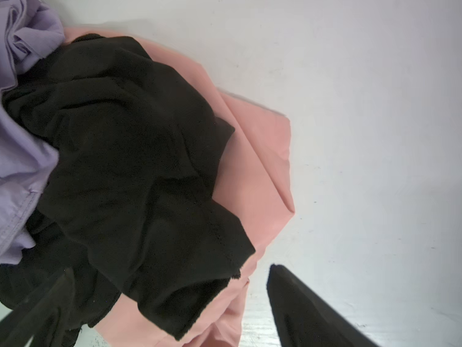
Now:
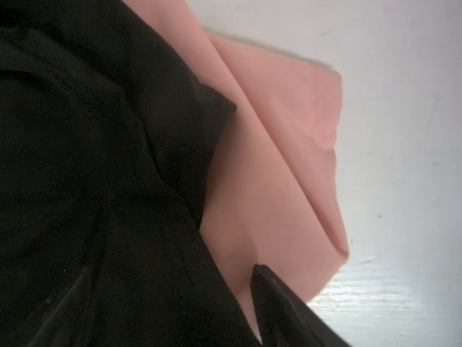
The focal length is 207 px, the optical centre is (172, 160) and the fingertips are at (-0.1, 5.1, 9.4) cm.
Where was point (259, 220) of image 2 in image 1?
[247, 191]
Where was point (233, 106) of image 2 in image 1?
[233, 129]
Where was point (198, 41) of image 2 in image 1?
[214, 94]
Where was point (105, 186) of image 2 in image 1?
[159, 169]
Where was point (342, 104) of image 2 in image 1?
[290, 135]
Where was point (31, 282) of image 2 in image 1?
[114, 220]
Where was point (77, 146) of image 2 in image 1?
[146, 144]
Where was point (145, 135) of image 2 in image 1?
[184, 142]
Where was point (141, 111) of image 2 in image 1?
[182, 128]
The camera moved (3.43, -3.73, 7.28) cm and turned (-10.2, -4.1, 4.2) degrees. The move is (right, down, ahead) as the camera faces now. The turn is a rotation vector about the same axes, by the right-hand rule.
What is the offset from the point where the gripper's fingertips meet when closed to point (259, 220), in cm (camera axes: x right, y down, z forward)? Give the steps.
Same point in image 1: (247, 191)
Lens distortion: small
With the camera's turn undone = (247, 191) rotated by (10.2, 4.1, -4.2) degrees = (264, 148)
Disparity in y = 148 - 220 = -72 px
Pixels from centre = 148 - 160 = -12 px
Depth = (focal length * move down - pixels from centre * move ahead) / disparity = (207 * (-3.73) - (-12) * 7.28) / (-72) = (-772.11 - (-87.36)) / (-72) = -684.75 / (-72) = 9.5 cm
Right of the camera: about 4.0 cm
Down from the camera: about 2.6 cm
Offset = (right, down, depth) - fingertips = (4.0, 2.6, 9.5) - (-0.1, 5.1, 9.4) = (4.1, -2.5, 0.1) cm
Would closing now pinch that exact spot? no
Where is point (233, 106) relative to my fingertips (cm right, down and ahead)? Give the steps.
Same point in image 1: (233, 129)
Lens distortion: small
With the camera's turn undone = (233, 129) rotated by (10.2, 4.1, -4.2) degrees = (249, 83)
Disparity in y = 83 - 106 = -23 px
Pixels from centre = 83 - 160 = -77 px
Depth = (focal length * move down - pixels from centre * move ahead) / disparity = (207 * (-3.73) - (-77) * 7.28) / (-23) = (-772.11 - (-560.56)) / (-23) = -211.55 / (-23) = 9.2 cm
Right of the camera: about 2.7 cm
Down from the camera: about -2.2 cm
Offset = (right, down, depth) - fingertips = (2.7, -2.2, 9.2) - (-0.1, 5.1, 9.4) = (2.8, -7.3, -0.2) cm
Would closing now pinch that exact spot? no
